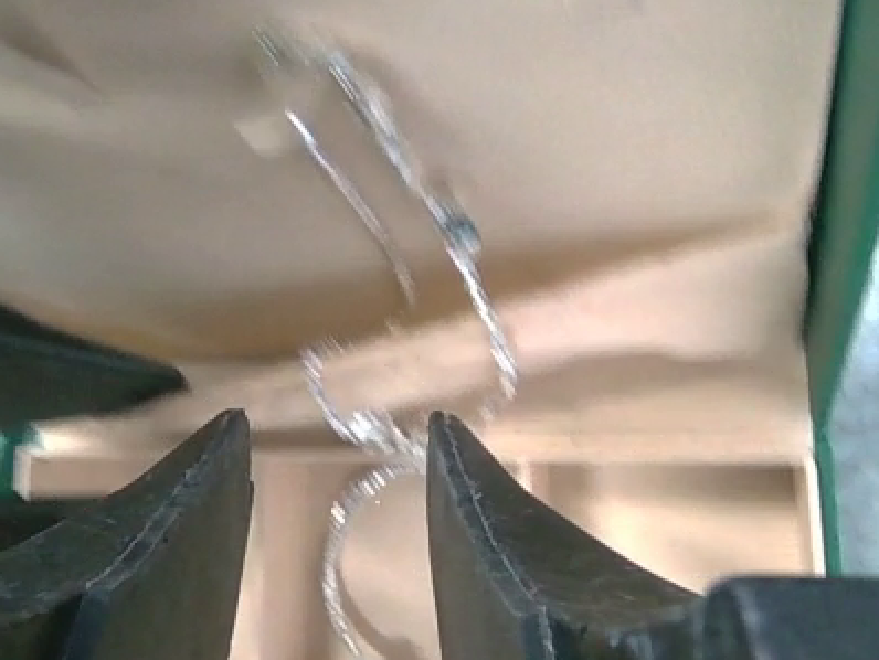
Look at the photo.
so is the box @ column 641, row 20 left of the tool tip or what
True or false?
false
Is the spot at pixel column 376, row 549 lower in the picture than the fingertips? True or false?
true
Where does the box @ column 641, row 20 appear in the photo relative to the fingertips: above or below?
above
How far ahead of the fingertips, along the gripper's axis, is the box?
around 21 mm
